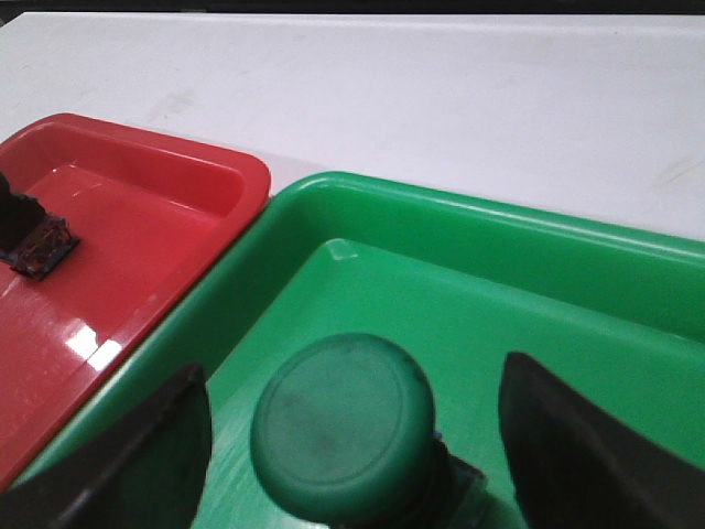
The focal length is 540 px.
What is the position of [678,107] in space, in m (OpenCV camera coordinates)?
(0.149, -0.065, 0.248)

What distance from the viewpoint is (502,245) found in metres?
0.203

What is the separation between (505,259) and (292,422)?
0.124 meters

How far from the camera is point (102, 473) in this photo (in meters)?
0.074

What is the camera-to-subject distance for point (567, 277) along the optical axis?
0.631 ft

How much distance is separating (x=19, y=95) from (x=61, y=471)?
586 mm

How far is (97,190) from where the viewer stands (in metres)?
0.361

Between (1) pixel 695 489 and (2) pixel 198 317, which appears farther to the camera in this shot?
(2) pixel 198 317

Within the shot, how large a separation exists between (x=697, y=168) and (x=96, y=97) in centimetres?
45.6

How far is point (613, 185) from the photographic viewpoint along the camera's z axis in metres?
0.229

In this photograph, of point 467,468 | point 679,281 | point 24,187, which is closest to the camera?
point 467,468

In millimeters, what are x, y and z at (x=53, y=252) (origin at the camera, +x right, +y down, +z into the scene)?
(-167, 1, 310)

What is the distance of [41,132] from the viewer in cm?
39.0

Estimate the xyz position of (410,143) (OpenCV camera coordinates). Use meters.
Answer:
(0.033, -0.058, 0.293)

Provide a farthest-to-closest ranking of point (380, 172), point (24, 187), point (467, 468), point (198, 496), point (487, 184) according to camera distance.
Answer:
point (24, 187) > point (380, 172) > point (487, 184) > point (467, 468) > point (198, 496)

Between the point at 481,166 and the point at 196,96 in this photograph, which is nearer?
the point at 481,166

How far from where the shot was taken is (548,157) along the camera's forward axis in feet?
0.828

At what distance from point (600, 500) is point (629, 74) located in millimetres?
259

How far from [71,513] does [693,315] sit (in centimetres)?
17.7

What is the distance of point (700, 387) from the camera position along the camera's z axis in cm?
16.5

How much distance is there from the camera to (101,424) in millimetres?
196

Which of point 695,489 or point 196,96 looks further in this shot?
point 196,96

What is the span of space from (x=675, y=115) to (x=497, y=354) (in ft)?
0.478
